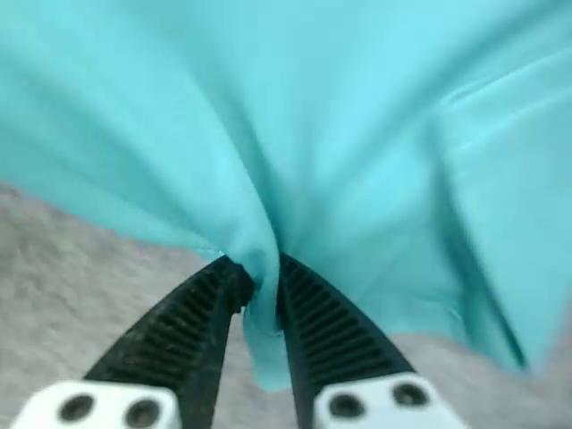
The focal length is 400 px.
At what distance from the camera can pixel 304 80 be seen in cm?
11.9

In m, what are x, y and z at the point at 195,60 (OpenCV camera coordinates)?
(-0.025, -0.043, 0.117)

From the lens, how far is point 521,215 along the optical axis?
0.421 feet

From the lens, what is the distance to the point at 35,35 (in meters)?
0.110

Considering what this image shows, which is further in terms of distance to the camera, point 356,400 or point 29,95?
point 29,95

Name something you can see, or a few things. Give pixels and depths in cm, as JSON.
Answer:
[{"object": "teal shirt", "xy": [295, 125], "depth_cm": 12.3}]

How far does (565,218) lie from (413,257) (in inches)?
1.89

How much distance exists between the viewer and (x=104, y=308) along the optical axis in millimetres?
148

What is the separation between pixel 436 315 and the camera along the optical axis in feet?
0.472

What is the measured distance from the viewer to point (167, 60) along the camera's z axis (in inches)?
4.58

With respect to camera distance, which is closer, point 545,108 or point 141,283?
point 545,108

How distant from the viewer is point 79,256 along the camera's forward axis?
138 millimetres

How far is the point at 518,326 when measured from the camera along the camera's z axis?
0.140 meters

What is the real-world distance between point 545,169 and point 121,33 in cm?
13.1

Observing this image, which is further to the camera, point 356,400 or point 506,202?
point 506,202

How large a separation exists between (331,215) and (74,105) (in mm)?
83

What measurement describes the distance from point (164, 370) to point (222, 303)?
0.089 feet

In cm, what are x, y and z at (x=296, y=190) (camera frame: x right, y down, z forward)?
(0.5, -0.6, 12.9)
